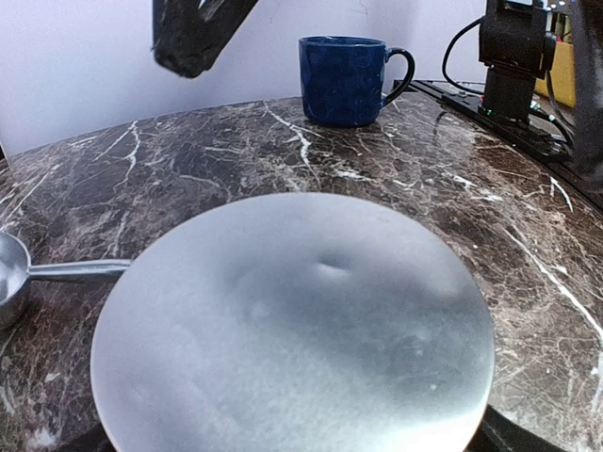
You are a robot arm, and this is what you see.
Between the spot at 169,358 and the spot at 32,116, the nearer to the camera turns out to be the spot at 169,358.
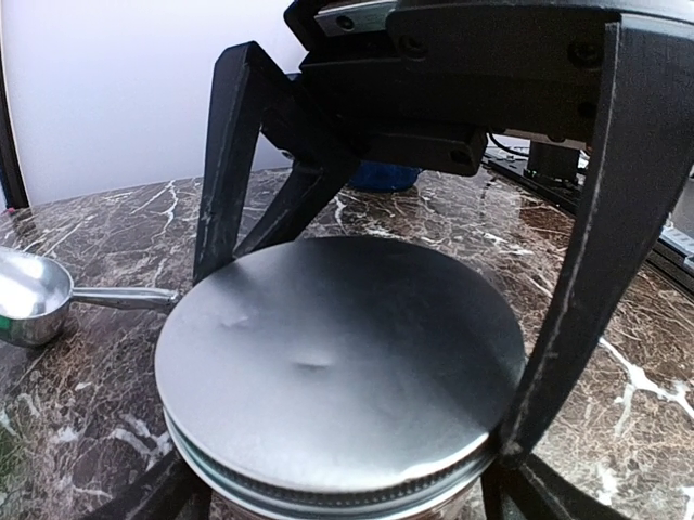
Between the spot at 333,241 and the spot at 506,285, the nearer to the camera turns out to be the spot at 333,241.
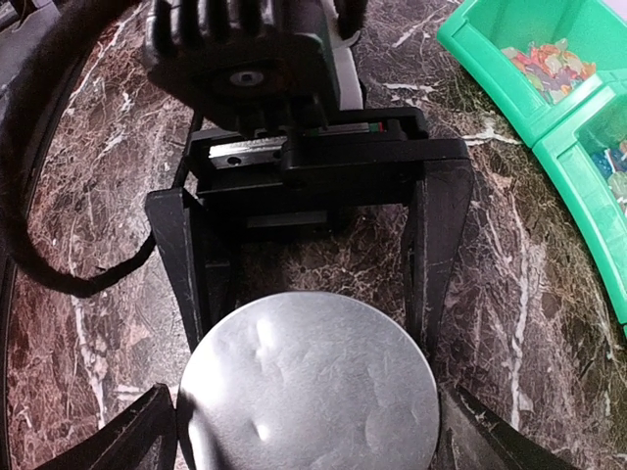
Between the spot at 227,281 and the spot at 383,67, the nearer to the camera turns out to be the spot at 227,281.
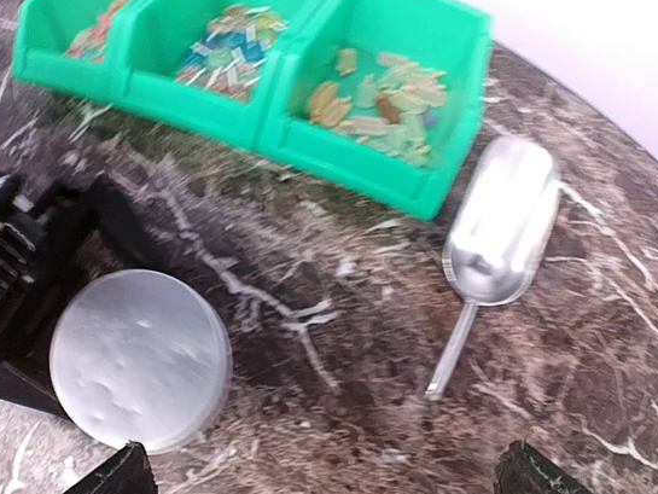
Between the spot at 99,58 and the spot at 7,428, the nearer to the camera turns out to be the spot at 7,428.
